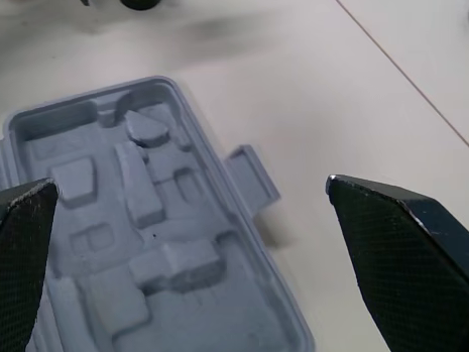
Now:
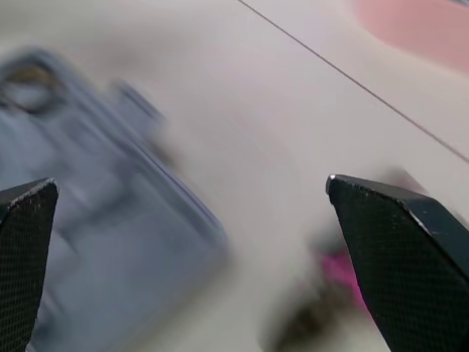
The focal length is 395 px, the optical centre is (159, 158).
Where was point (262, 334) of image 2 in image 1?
out of view
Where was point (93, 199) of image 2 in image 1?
[183, 262]
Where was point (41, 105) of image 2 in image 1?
[156, 144]
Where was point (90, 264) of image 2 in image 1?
[164, 333]
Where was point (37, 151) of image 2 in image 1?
[140, 191]
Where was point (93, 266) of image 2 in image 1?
[167, 337]
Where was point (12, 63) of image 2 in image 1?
[137, 89]
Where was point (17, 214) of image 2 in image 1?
on the gripper
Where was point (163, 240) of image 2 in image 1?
[245, 332]
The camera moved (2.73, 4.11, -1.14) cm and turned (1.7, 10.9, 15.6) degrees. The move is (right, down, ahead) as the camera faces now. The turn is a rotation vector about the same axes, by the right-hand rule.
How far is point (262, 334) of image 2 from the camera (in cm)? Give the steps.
In image 1: out of view, so can't triangulate
Depth by eye ≈ 20.0 cm
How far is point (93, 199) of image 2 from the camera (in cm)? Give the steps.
In image 1: (183, 262)
Lens distortion: small
Without the rotation = (183, 262) rotated by (-1.7, -10.9, -15.6) degrees = (137, 274)
Shift in y = 274 - 199 = 75 px
Pixels from centre = 274 - 158 = 116 px
Depth = (focal length × move down - pixels from centre × move ahead) / shift = (395 × 4.11 - 116 × (-1.14)) / 75 = (1623.45 - (-132.24)) / 75 = 1755.69 / 75 = 23.4 cm
